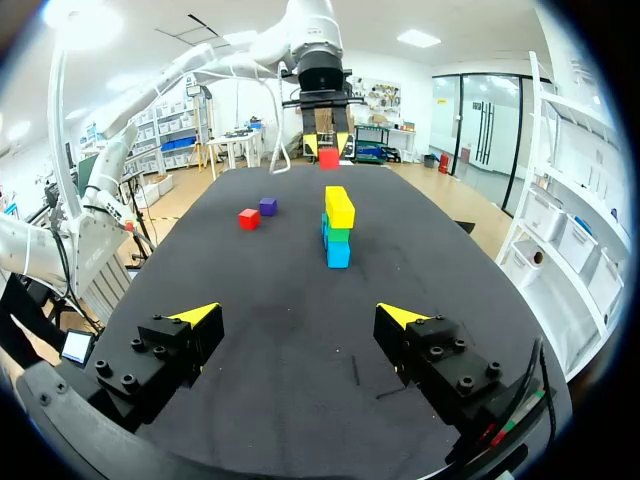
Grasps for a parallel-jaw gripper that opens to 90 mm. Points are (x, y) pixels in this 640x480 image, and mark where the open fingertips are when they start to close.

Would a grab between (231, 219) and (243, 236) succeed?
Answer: No

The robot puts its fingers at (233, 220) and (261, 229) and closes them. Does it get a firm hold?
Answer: Yes

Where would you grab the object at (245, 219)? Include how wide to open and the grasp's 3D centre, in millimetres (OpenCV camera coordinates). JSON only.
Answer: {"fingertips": [[237, 221], [264, 222]], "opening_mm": 59, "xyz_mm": [-112, -22, 417]}

